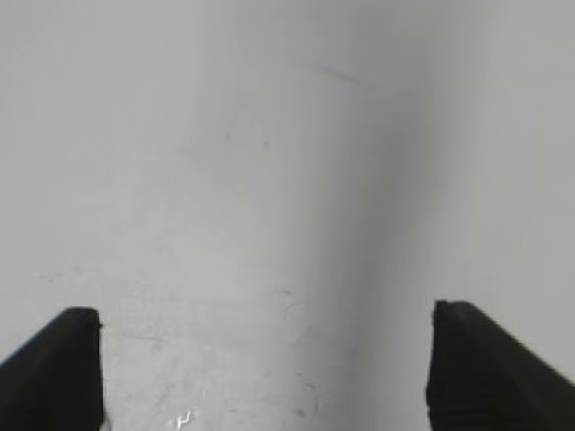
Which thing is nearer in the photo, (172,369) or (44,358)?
(44,358)

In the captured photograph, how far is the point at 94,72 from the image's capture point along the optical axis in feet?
1.066

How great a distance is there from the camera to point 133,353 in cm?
33.5

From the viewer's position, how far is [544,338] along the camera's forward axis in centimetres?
34.3

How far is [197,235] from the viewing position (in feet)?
1.092

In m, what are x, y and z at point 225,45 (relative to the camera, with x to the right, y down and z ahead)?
(-0.030, -0.084, 0.327)

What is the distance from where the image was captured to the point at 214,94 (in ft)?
1.077

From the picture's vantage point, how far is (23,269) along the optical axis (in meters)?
0.330

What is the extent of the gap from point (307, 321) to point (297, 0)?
16.0 cm

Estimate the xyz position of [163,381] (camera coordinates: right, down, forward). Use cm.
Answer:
(-6.3, 8.4, 33.7)

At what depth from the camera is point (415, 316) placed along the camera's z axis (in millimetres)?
340

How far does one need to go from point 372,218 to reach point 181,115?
10.9 centimetres

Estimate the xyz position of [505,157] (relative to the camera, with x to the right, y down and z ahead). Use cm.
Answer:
(10.9, -2.9, 33.6)

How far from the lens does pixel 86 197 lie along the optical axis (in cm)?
32.9

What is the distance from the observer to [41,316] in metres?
0.332

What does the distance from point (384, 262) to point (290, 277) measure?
0.157ft

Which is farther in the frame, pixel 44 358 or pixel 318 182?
pixel 318 182

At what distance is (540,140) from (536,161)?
0.036ft

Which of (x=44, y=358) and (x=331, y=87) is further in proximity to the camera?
(x=331, y=87)

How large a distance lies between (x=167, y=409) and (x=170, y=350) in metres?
0.031

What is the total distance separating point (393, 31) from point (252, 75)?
7.3 cm
